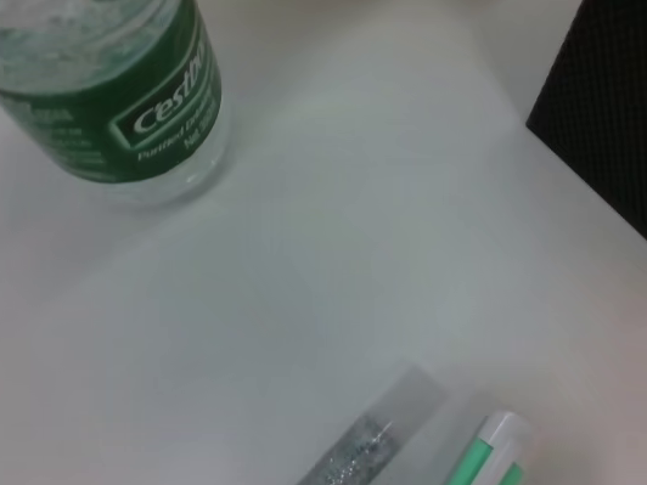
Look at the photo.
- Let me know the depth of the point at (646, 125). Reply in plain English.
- As far as I can tell, the point at (646, 125) is 198 mm from the camera.
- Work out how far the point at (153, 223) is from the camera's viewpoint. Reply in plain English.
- From where the picture was taken, the point at (153, 223) is about 242 mm away.
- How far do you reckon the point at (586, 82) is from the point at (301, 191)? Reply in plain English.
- The actual distance between the point at (586, 82) and the point at (301, 191) is close to 93 mm.
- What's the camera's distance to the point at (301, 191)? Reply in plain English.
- In camera coordinates, the point at (301, 191) has a depth of 244 mm.
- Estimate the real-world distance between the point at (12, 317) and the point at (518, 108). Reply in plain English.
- The direct distance between the point at (12, 317) and the point at (518, 108) works out to 178 mm.
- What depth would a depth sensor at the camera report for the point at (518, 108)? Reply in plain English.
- The point at (518, 108) is at a depth of 250 mm.
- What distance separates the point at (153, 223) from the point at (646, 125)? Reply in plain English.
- The vector from the point at (153, 223) to the point at (646, 125) has a length of 150 mm.
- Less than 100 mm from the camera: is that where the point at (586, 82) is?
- Nope.
